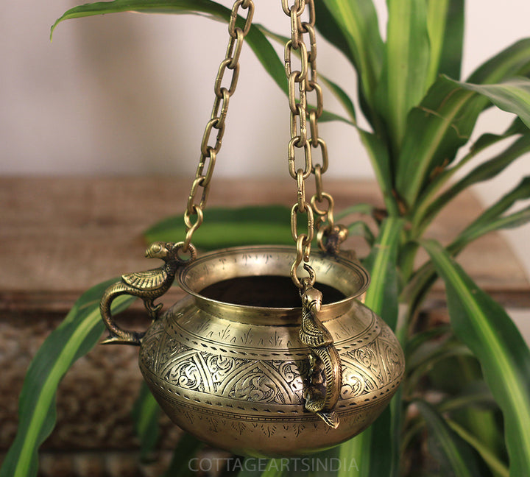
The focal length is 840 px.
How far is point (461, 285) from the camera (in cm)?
62.2
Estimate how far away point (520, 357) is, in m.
0.580
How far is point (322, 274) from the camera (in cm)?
56.0
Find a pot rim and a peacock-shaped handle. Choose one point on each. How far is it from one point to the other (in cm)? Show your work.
Pot rim: at (260, 263), depth ~ 57.6 cm
Peacock-shaped handle: at (319, 360), depth ~ 45.6 cm
Difference in the image plane ~ 5.9 cm
Depth difference = 57.6 - 45.6 = 12.0 cm
Straight-line distance = sqrt(difference in the image plane**2 + depth difference**2) = sqrt(5.9**2 + 12.0**2) = 13.4 cm
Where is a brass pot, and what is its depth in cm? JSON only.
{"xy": [265, 356], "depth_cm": 46.9}
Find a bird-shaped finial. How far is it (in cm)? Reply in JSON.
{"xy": [143, 288], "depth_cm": 52.4}
